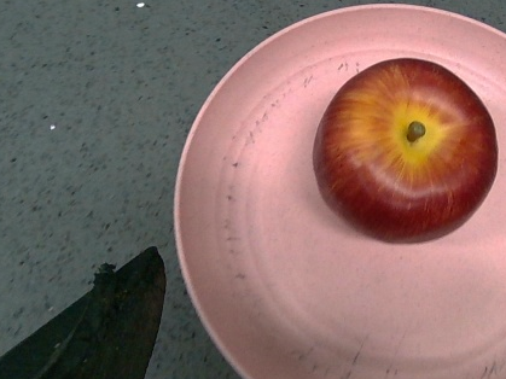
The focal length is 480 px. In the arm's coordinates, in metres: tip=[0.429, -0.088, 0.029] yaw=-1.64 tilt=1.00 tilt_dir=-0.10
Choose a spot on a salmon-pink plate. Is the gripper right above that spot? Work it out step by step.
Salmon-pink plate: at (436, 347)
Spot straight below the gripper: (322, 353)
Offset right in the image ≈ 0.054 m
Offset up in the image ≈ 0.004 m
Image right, in the arm's axes = (cos(yaw), sin(yaw)) = (cos(-1.64), sin(-1.64)) = (-0.069, -0.998)
Image up, in the arm's axes = (-sin(yaw), cos(yaw)) = (0.998, -0.069)
Move = offset right · image right + offset up · image up = 0.054 · (-0.069, -0.998) + 0.004 · (0.998, -0.069) = (0.000, -0.054) m
Goal = tip + move = (0.429, -0.088) + (0.000, -0.054) = (0.429, -0.142) m
Length of the move = √(0.000² + (-0.054)²) = 0.054 m
Lined up (within 0.02 m)? 0.054 ≥ 0.02, so no
